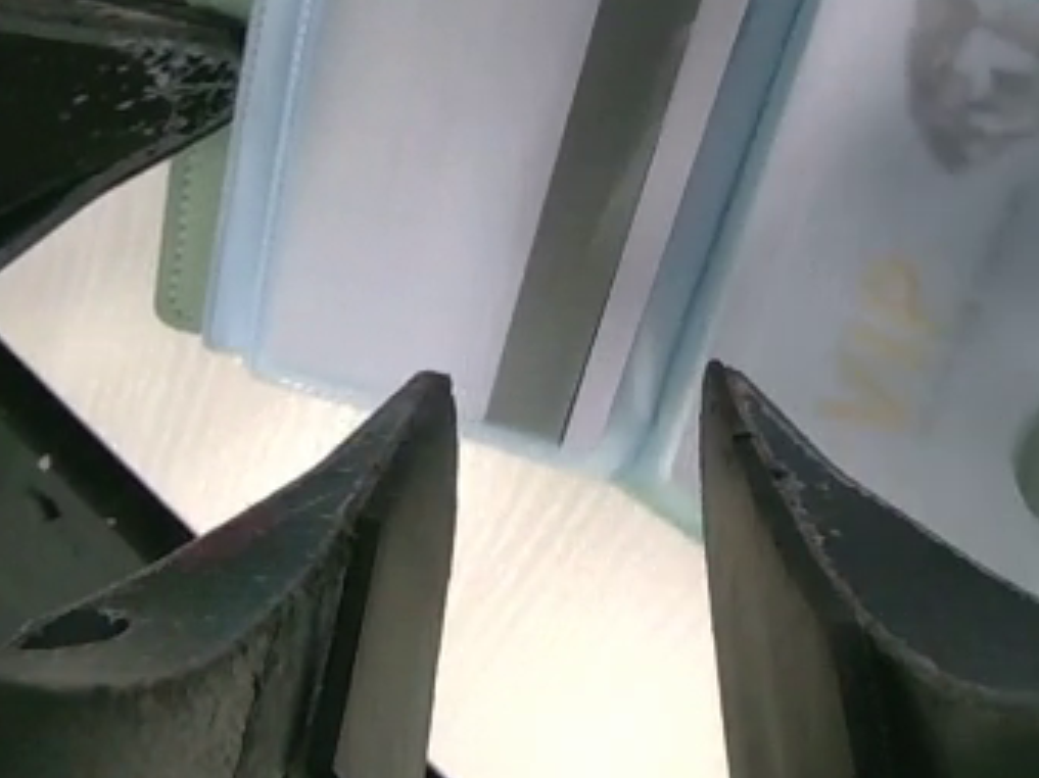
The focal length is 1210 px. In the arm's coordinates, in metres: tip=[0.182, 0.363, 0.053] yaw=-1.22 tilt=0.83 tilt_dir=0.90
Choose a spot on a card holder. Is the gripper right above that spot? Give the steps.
Card holder: pixel (632, 87)
Where the gripper would land: (693, 333)
Offset right in the picture ≈ -0.005 m
Offset up in the picture ≈ 0.036 m
Picture right, in the arm's axes = (cos(yaw), sin(yaw)) = (cos(-1.22), sin(-1.22)) = (0.344, -0.939)
Picture up, in the arm's axes = (-sin(yaw), cos(yaw)) = (0.939, 0.344)
Move = offset right × picture right + offset up × picture up = -0.005 × (0.344, -0.939) + 0.036 × (0.939, 0.344) = (0.032, 0.017) m
Goal = tip + move = (0.182, 0.363) + (0.032, 0.017) = (0.214, 0.380) m
Distance to move = √(0.032² + 0.017²) = 0.036 m
Lined up (within 0.02 m)? 0.036 ≥ 0.02, so no
